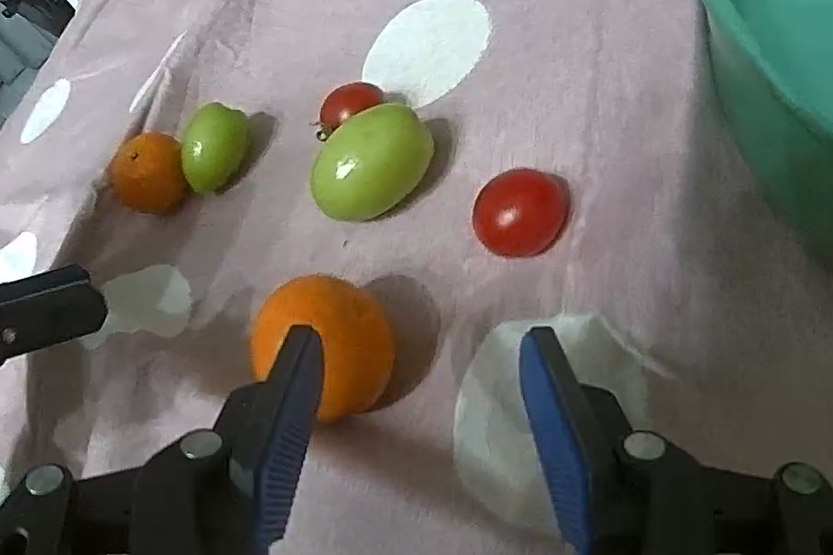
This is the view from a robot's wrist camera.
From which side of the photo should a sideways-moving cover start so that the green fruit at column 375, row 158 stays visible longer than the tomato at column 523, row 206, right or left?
Right
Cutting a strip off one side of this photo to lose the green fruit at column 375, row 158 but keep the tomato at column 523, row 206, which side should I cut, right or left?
Left
